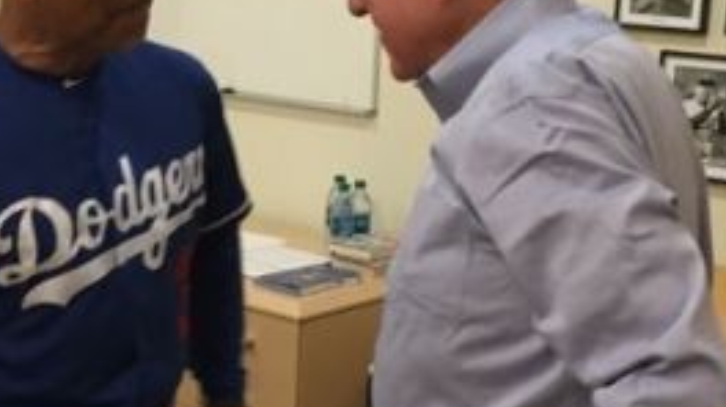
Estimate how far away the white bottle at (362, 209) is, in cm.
374.6
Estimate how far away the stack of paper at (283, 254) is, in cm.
361.1
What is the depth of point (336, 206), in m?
3.74
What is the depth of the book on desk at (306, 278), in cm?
341.4
